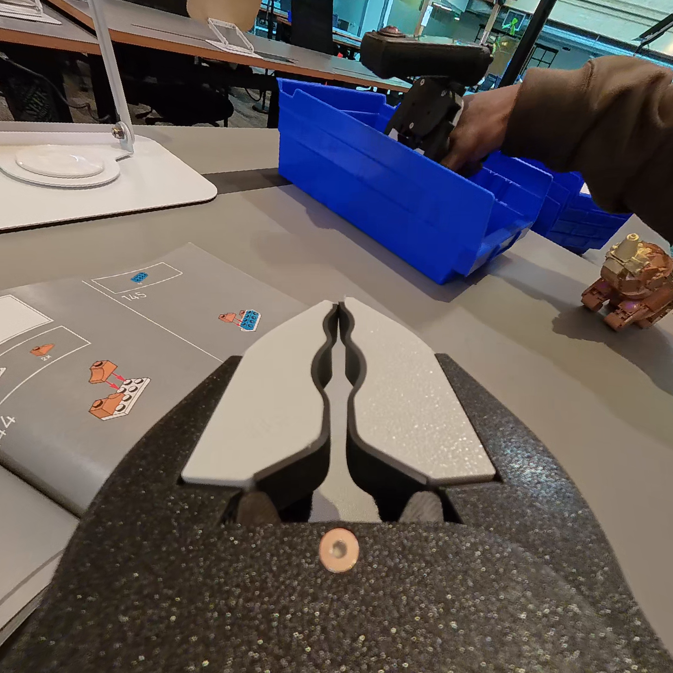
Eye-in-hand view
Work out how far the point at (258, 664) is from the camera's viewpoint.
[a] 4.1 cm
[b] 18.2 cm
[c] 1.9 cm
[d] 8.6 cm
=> [a]
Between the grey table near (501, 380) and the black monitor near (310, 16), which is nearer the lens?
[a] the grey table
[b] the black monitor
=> [a]
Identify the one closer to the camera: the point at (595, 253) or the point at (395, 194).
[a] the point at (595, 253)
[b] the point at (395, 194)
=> [b]
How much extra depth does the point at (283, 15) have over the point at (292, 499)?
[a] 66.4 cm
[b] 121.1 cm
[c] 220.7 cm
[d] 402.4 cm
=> [d]
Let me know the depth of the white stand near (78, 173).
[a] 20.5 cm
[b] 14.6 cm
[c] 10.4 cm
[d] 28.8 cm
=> [d]
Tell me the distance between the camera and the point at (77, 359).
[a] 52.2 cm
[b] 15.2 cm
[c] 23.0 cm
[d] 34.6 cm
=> [b]
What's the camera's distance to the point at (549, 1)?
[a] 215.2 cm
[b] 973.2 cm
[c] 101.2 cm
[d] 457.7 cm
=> [c]
